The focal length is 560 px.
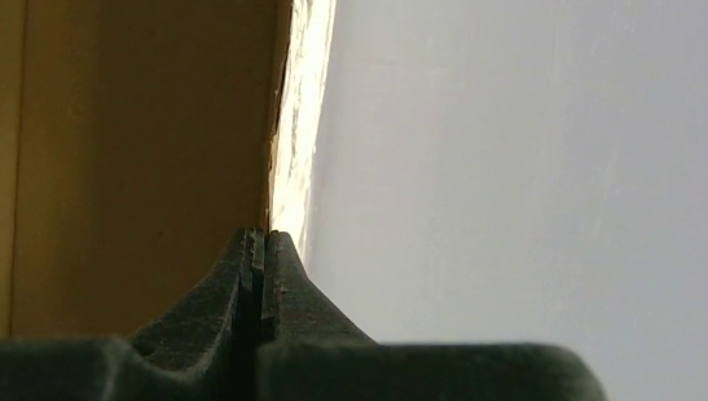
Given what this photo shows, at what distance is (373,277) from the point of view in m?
0.676

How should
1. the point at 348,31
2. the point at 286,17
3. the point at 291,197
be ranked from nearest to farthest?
the point at 286,17 → the point at 291,197 → the point at 348,31

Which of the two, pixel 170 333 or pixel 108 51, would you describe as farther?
pixel 108 51

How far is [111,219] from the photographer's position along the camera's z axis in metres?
0.189

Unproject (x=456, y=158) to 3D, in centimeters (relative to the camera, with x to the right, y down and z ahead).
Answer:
(10.9, -4.6, 62.5)

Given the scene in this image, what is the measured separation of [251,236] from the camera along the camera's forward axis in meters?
0.134

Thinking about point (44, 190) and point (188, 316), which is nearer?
point (188, 316)

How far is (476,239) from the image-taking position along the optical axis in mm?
638

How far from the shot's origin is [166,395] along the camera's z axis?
4.3 cm

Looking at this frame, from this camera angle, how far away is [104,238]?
0.190m

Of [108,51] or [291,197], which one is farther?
[291,197]

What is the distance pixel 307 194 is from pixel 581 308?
31.5 cm

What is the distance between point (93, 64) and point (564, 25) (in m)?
0.507

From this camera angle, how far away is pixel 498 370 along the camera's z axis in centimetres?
3.4

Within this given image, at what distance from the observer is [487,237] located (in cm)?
63.6

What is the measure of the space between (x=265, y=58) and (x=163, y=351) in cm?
12.3

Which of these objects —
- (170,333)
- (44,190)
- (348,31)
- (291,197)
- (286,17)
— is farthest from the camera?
(348,31)

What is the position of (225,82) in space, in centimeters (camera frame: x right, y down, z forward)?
(-4.2, -3.9, 17.8)

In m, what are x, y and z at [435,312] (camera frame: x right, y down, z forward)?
(0.091, 0.127, 0.667)

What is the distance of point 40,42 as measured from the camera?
184 millimetres

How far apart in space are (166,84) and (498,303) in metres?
0.538

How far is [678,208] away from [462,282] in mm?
221

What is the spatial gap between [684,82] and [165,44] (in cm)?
53.4
